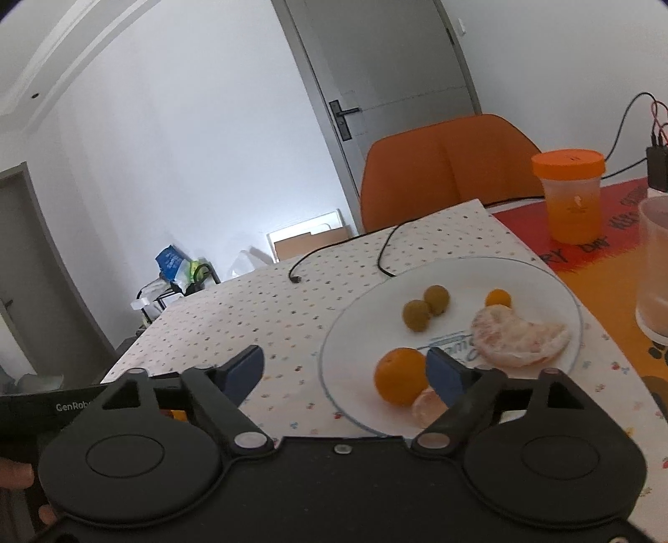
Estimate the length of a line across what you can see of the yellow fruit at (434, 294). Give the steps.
Actual size ≈ 2.7 cm
Edge pixels: (430, 286), (444, 311)
Size in pixels = √((444 − 430)² + (311 − 286)²) = 29 px
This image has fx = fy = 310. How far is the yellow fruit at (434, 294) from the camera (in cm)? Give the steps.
Distance from the camera = focal length × actual size / size in pixels = 310 × 2.7 / 29 = 28.9 cm
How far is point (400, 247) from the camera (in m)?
0.470
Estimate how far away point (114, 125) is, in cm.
155.3
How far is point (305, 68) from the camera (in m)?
1.401
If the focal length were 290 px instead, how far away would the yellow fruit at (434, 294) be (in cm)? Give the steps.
Distance from the camera = focal length × actual size / size in pixels = 290 × 2.7 / 29 = 27.0 cm
